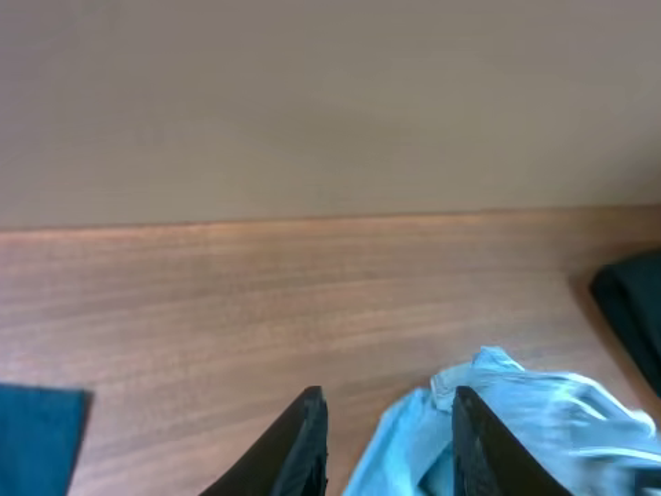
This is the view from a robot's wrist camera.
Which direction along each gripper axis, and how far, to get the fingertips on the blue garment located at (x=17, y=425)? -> Left 31.1cm, then down 21.9cm, then forward 19.3cm
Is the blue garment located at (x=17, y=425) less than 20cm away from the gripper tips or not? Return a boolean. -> False
